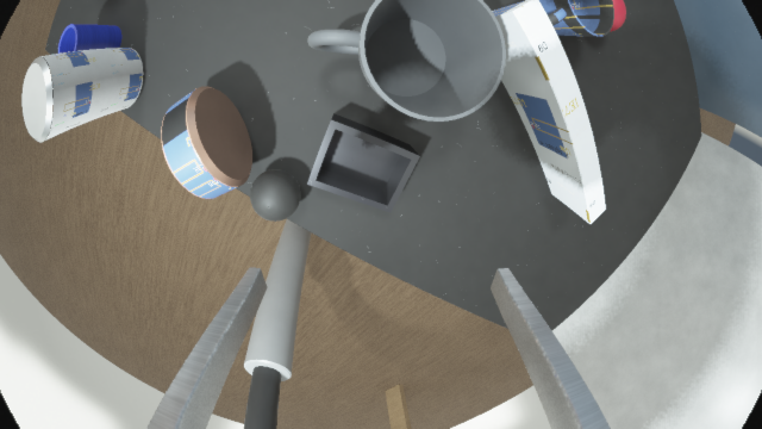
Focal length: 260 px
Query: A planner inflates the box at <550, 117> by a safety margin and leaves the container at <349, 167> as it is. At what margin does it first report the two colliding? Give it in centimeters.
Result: ~11 centimeters
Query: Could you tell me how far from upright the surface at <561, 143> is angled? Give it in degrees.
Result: ~0 deg
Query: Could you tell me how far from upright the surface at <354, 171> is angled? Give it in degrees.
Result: ~90 deg
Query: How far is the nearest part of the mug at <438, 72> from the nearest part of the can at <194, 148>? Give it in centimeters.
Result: ~8 centimeters
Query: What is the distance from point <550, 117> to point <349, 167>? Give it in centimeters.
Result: ~18 centimeters
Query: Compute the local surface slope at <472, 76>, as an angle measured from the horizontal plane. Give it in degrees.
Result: ~88 deg
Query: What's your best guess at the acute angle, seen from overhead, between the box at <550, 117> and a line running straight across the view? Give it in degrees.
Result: ~51 deg
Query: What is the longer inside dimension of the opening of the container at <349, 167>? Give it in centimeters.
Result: ~6 centimeters
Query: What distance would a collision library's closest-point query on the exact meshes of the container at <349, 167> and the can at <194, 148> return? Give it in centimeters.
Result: ~5 centimeters
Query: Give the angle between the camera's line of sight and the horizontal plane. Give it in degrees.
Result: ~59 deg
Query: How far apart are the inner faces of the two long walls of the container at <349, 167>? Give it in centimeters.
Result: ~4 centimeters
